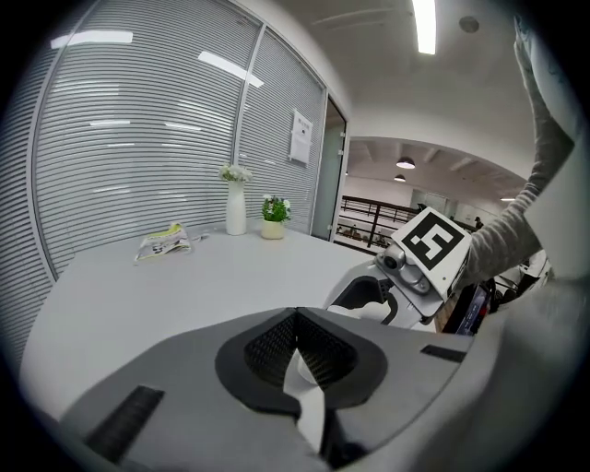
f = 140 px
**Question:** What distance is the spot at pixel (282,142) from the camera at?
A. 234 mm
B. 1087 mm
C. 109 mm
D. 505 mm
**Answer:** B

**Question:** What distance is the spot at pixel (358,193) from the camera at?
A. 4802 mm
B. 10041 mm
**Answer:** A

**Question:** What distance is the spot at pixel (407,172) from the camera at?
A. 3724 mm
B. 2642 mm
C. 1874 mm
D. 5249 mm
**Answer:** A

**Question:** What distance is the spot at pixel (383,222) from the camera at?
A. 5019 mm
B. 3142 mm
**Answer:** B

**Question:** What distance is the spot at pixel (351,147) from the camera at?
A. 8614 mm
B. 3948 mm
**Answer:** B

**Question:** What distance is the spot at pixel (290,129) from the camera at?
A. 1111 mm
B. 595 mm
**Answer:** A

